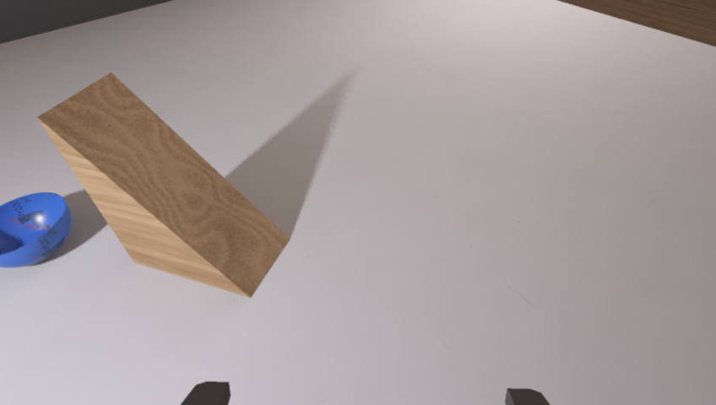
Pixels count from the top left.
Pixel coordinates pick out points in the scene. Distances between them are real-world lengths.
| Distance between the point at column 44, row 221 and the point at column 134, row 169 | 206 mm |
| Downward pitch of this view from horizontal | 42° |
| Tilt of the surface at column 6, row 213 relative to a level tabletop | 80° |
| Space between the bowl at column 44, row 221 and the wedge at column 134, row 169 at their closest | 72 mm |
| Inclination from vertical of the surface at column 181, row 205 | 40° |
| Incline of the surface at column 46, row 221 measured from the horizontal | 46° |
